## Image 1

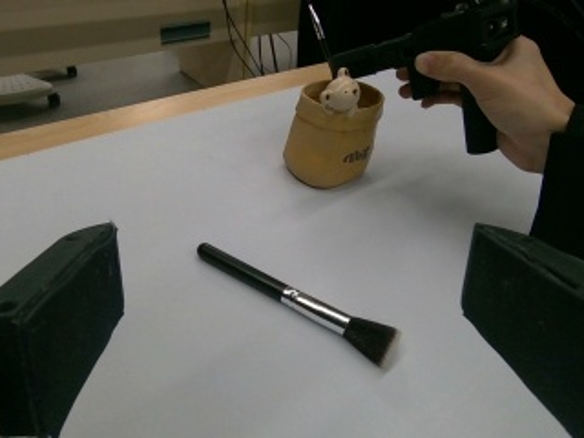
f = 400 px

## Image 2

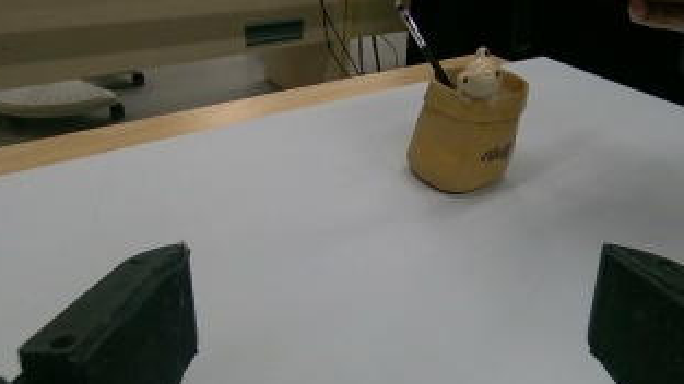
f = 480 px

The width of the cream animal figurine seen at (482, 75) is 26 millimeters.
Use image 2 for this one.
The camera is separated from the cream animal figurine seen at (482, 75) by 310 millimeters.
